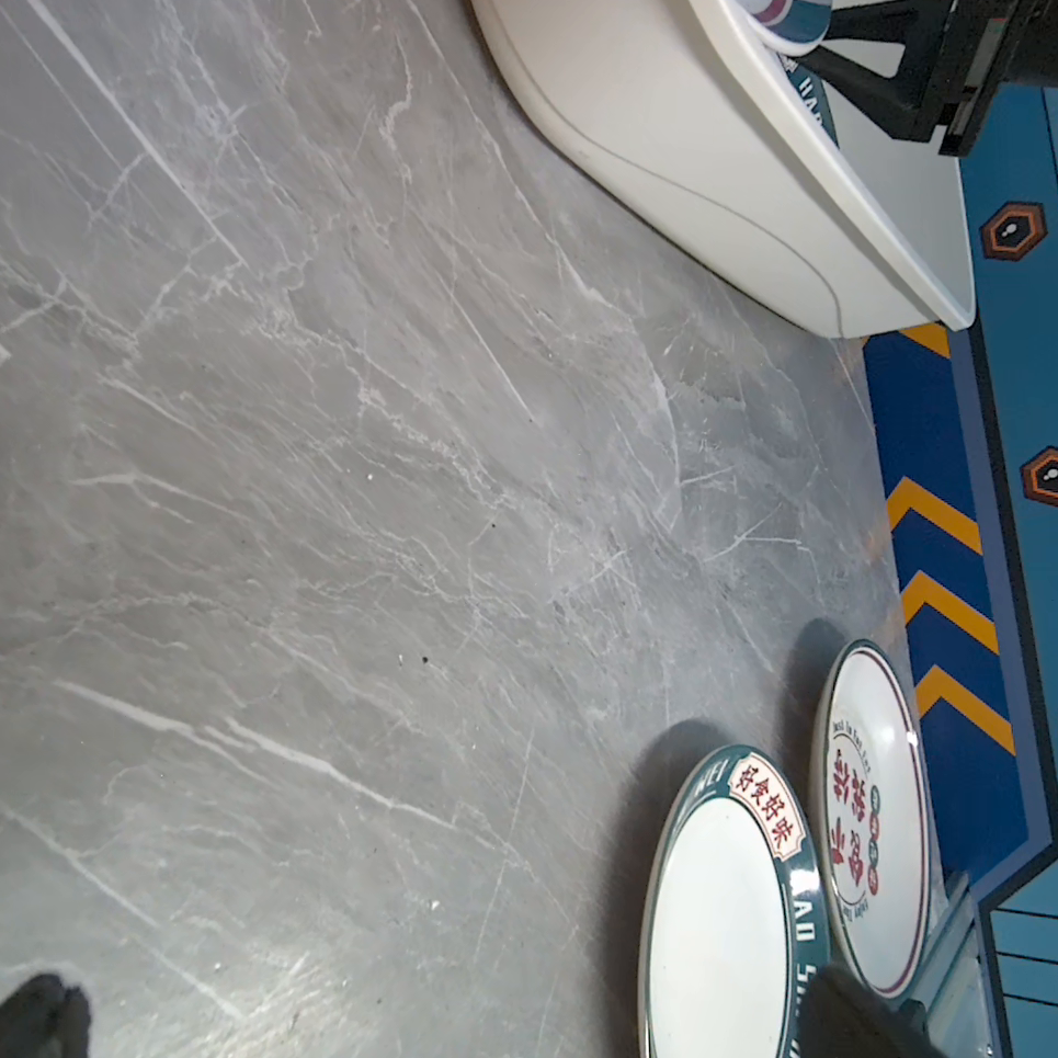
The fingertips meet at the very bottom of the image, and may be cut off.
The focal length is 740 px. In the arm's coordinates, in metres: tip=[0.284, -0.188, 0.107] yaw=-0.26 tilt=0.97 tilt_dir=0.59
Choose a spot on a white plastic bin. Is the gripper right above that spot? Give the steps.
White plastic bin: pixel (638, 69)
Going straight down, the gripper lands at: (125, 912)
Error right in the picture ≈ 0.132 m
Error up in the picture ≈ 0.250 m
Picture right, in the arm's axes = (cos(yaw), sin(yaw)) = (cos(-0.26), sin(-0.26)) = (0.966, -0.257)
Picture up, in the arm's axes = (-sin(yaw), cos(yaw)) = (0.257, 0.966)
Move = error right · picture right + error up · picture up = 0.132 · (0.966, -0.257) + 0.250 · (0.257, 0.966) = (0.192, 0.208) m
New position = tip + move = (0.284, -0.188) + (0.192, 0.208) = (0.476, 0.020) m
Length of the move = √(0.192² + 0.208²) = 0.283 m
Lined up (within 0.02 m)? 0.283 ≥ 0.02, so no
